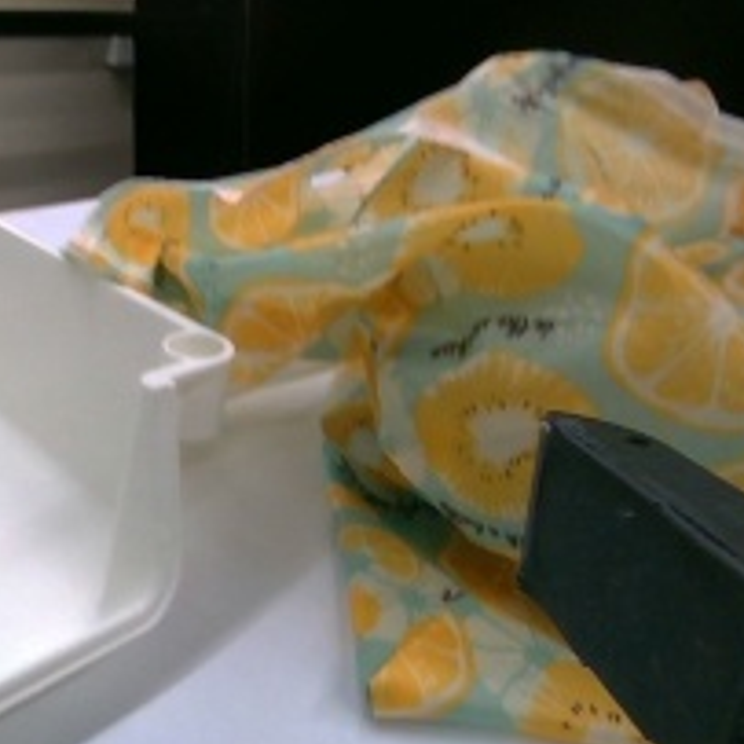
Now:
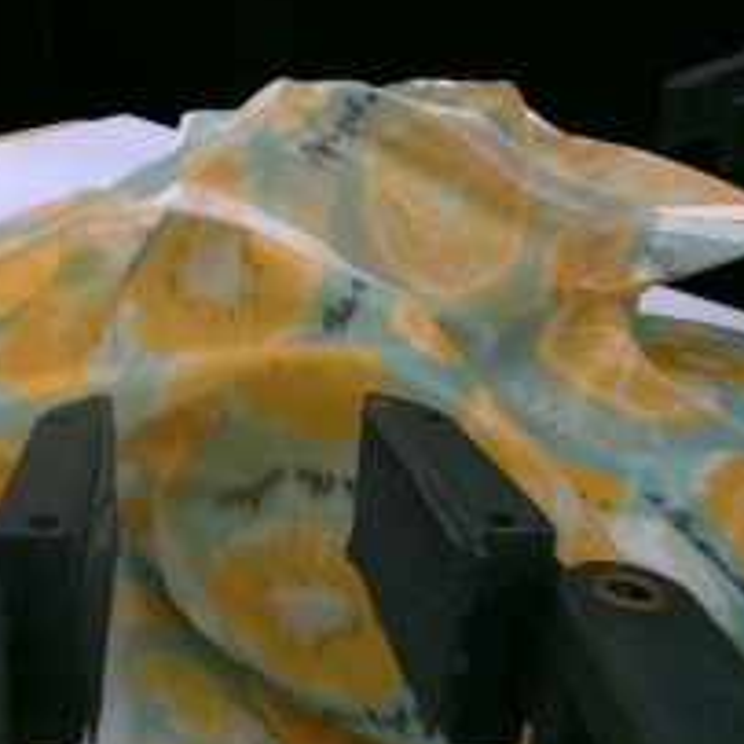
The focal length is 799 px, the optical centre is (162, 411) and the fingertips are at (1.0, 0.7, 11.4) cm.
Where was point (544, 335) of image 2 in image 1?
[726, 264]
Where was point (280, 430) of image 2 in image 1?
[485, 296]
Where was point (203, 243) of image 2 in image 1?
[430, 168]
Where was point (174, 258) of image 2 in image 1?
[407, 181]
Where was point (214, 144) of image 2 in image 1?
[442, 94]
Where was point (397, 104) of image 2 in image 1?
[593, 68]
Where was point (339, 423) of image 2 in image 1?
[537, 282]
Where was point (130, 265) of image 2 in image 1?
[370, 185]
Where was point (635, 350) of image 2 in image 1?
out of view
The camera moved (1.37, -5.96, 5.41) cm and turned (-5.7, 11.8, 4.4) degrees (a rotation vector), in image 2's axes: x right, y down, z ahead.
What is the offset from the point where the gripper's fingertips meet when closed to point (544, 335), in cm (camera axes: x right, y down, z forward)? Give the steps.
Same point in image 1: (726, 264)
Lens distortion: small
Without the rotation = (726, 264) rotated by (5.7, -11.8, -4.4) degrees = (504, 167)
Shift in y = 167 − 335 = -168 px
Pixels from centre = 167 − 411 = -244 px
Depth = (focal length × move down − pixels from centre × move ahead) ÷ shift = (799 × (-5.96) − (-244) × 5.41) ÷ (-168) = (-4762.04 − (-1320.04)) ÷ (-168) = -3442 ÷ (-168) = 20.5 cm
Right of the camera = (x − centre x) × depth ÷ focal length = (544 − 162) × 20.5 ÷ 799 = 9.8 cm
Down from the camera = (y − centre y) × depth ÷ focal length = (335 − 411) × 20.5 ÷ 799 = -1.9 cm
From the fingertips = (right, down, depth) − fingertips = (9.8, -1.9, 20.5) − (1.0, 0.7, 11.4) = (8.8, -2.6, 9.1) cm
Between the fingers? no
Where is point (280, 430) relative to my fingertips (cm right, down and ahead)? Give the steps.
Same point in image 1: (485, 296)
Lens distortion: small
Without the rotation = (485, 296) rotated by (5.7, -11.8, -4.4) degrees = (298, 205)
Shift in y = 205 − 430 = -225 px
Pixels from centre = 205 − 411 = -206 px
Depth = (focal length × move down − pixels from centre × move ahead) ÷ shift = (799 × (-5.96) − (-206) × 5.41) ÷ (-225) = (-4762.04 − (-1114.46)) ÷ (-225) = -3647.58 ÷ (-225) = 16.2 cm
Right of the camera = (x − centre x) × depth ÷ focal length = (280 − 162) × 16.2 ÷ 799 = 2.4 cm
Down from the camera = (y − centre y) × depth ÷ focal length = (430 − 411) × 16.2 ÷ 799 = 0.4 cm
From the fingertips = (right, down, depth) − fingertips = (2.4, 0.4, 16.2) − (1.0, 0.7, 11.4) = (1.4, -0.3, 4.8) cm
Between the fingers? no
